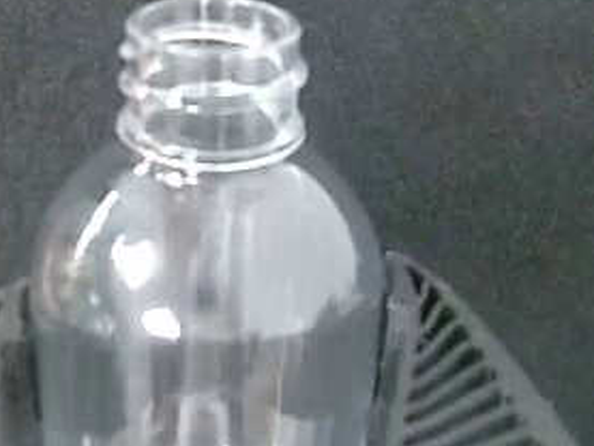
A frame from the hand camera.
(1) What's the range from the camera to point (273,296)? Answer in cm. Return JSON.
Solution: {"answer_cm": 11.4}
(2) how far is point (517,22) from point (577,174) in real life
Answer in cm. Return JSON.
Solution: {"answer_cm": 4.0}
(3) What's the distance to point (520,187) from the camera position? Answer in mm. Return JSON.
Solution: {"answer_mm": 228}
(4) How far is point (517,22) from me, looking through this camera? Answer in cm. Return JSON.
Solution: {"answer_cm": 23.9}
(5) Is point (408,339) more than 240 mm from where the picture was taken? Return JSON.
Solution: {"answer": false}
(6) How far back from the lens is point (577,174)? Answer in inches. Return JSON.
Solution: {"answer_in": 9.0}
